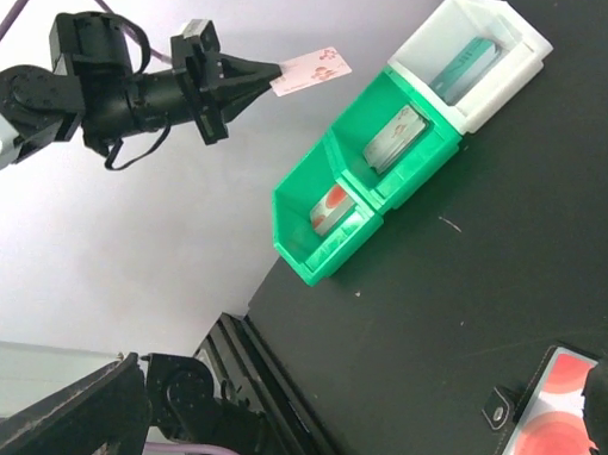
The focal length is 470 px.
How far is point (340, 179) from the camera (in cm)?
52.6
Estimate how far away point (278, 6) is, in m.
0.729
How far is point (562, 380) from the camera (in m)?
0.284
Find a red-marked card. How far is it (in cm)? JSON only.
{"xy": [314, 68], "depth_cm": 50.5}
